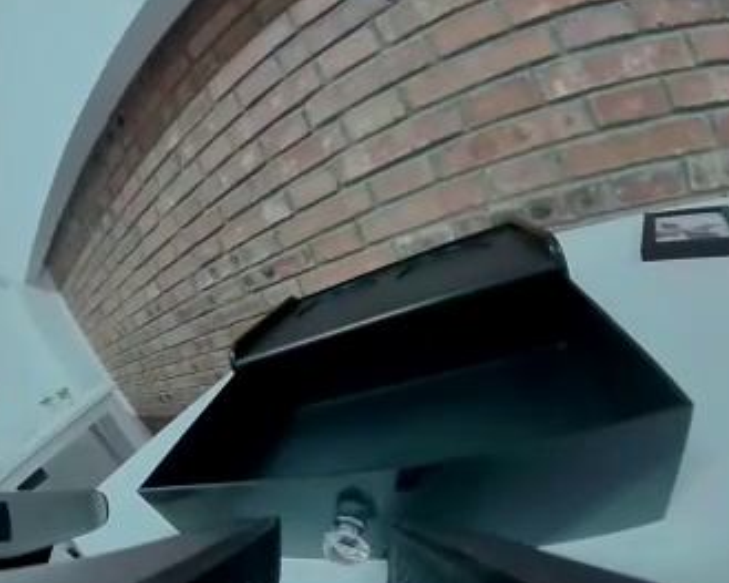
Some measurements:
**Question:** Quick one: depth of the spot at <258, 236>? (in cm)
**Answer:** 73.3 centimetres

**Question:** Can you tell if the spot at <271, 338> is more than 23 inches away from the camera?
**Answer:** No

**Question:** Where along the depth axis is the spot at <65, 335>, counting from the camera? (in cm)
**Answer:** 139.5 centimetres

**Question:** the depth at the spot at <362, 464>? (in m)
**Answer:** 0.153 metres

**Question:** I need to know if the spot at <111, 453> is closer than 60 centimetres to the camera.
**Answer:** No

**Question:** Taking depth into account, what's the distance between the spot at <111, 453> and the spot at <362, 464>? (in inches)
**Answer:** 78.2 inches

